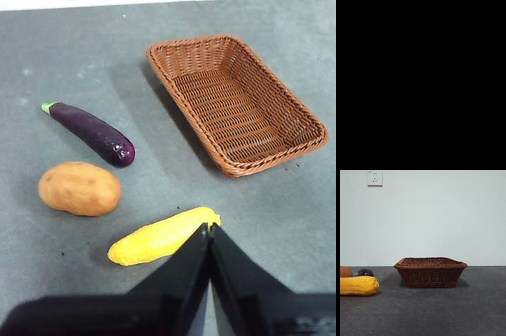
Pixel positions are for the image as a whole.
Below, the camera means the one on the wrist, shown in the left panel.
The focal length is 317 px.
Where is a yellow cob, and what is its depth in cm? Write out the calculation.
Pixel: (160, 237)
Endpoints: (109, 258), (219, 217)
Span in the image = √((219 - 109)² + (258 - 217)²) = 117 px
Actual span ≈ 13.5 cm
Depth = focal length · actual span / span in the image = 317 · 13.5 / 117 = 36.6 cm
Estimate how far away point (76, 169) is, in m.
0.371
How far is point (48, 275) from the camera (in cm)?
34.8
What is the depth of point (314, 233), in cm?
44.8
